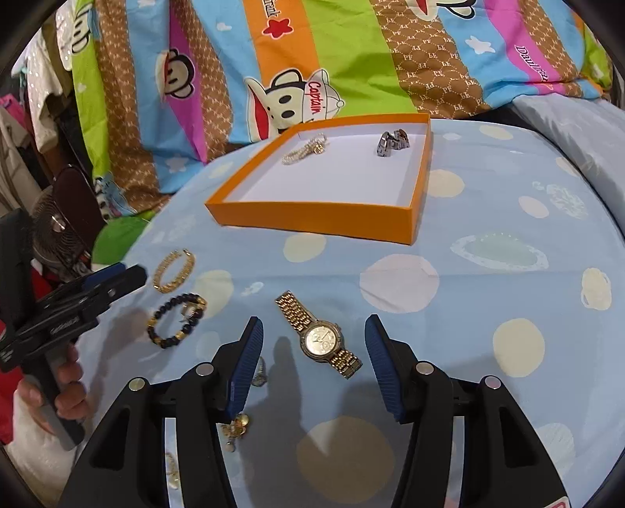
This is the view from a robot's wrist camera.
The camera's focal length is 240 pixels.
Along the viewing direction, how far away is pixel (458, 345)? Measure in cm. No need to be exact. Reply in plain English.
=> Somewhere near 10 cm.
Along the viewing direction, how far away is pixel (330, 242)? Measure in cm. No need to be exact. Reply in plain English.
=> Somewhere near 18 cm.
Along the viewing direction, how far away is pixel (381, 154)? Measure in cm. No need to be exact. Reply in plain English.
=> Somewhere near 25 cm.
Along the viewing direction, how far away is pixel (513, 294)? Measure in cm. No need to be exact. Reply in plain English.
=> Somewhere near 11 cm.
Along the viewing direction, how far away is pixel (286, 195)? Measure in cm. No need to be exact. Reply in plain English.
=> Somewhere near 25 cm.
